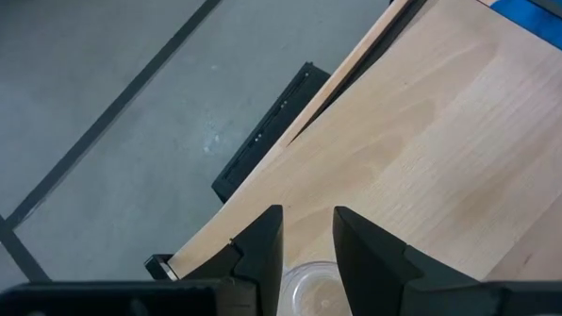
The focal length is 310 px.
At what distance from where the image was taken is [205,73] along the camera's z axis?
1.426m

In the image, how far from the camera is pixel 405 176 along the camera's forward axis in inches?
11.87

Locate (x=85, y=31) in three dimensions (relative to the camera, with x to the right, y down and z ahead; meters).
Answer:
(-1.062, -0.686, 1.656)

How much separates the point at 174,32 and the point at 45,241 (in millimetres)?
1137

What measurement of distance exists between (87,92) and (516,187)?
1749 mm

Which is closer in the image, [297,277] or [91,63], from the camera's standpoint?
[297,277]

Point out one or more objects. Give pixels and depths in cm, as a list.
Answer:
- cup (318, 294): 28.1 cm

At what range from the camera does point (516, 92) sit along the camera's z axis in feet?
1.009

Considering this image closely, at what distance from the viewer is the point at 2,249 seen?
1342mm

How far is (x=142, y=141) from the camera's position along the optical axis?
137.1 cm

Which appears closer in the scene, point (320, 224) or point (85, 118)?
point (320, 224)

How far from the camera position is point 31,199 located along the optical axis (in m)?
1.377

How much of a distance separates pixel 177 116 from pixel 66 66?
0.753 m

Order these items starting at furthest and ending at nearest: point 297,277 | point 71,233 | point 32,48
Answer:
point 32,48 → point 71,233 → point 297,277

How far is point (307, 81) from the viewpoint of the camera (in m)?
0.979

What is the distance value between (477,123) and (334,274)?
0.208 metres

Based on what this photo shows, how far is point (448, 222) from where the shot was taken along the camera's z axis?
281 mm

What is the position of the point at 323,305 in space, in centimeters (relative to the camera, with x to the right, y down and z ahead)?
(4.0, 13.6, 27.7)
